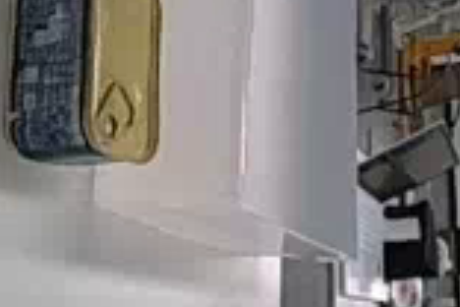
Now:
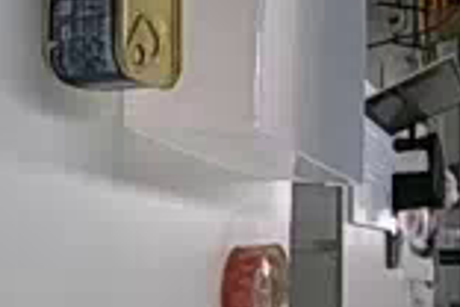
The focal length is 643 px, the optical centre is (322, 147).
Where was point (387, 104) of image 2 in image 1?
[377, 171]
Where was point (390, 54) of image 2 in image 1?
[377, 120]
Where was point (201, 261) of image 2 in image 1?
out of view
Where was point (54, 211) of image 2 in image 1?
[11, 303]
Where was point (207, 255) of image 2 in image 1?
out of view
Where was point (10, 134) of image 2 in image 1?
out of view
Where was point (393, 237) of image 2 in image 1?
out of view
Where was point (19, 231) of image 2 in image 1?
out of view
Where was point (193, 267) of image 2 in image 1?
out of view
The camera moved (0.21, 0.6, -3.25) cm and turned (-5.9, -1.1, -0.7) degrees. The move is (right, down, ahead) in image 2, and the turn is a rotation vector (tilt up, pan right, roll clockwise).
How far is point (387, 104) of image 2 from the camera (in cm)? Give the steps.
In image 1: (377, 171)
Lens distortion: small
With the camera's turn undone = (377, 171) rotated by (5.9, 1.1, 0.7) degrees = (390, 105)
Disparity in x = 390 − 387 = 3 px, too small to triangulate
Depth ≈ 156.4 cm
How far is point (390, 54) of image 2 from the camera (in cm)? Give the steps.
In image 1: (377, 120)
Lens distortion: small
With the camera's turn undone = (377, 120) rotated by (5.9, 1.1, 0.7) degrees = (391, 54)
Disparity in x = 391 − 390 = 1 px, too small to triangulate
Depth ≈ 520.4 cm
